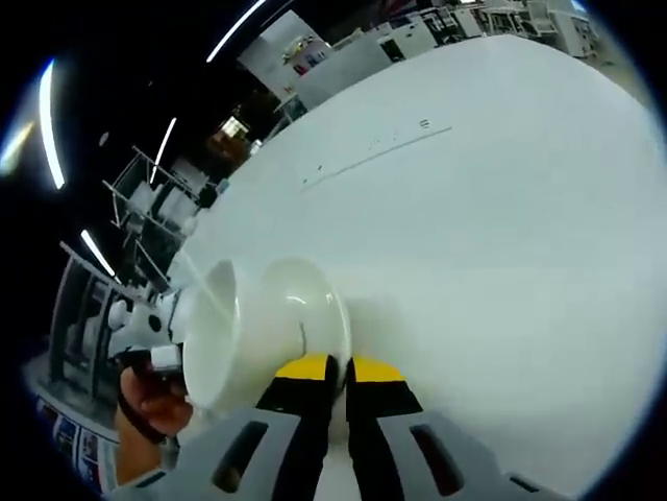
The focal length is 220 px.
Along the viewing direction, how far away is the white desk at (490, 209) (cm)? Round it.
15 cm or so.
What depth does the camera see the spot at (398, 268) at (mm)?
It's about 185 mm away.
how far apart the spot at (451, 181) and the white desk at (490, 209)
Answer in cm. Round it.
5 cm or so.
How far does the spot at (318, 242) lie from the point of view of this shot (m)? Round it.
Close to 0.27 m.
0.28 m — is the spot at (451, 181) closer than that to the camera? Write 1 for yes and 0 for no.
1
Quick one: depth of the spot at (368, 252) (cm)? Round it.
Around 22 cm.
